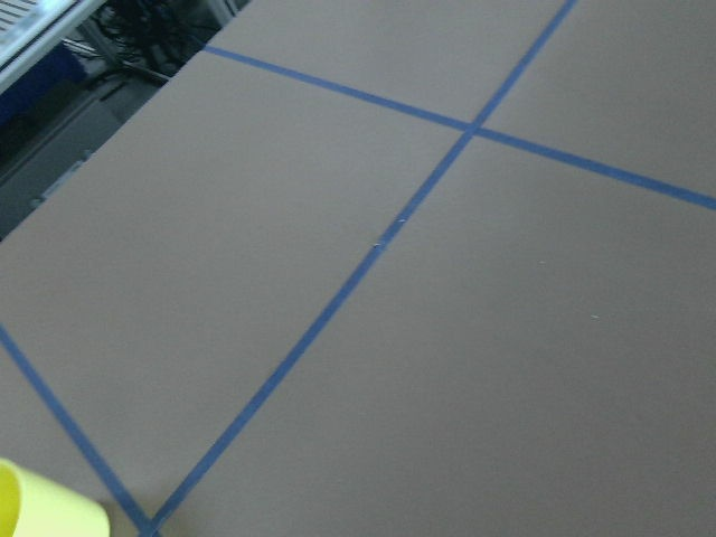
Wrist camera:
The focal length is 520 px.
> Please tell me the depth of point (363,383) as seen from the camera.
roughly 0.361 m
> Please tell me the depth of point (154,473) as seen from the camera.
roughly 0.374 m
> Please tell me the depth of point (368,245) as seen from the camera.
roughly 0.422 m
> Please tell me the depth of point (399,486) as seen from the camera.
roughly 0.318 m
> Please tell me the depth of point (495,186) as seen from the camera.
roughly 0.413 m
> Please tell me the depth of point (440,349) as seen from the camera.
roughly 0.357 m
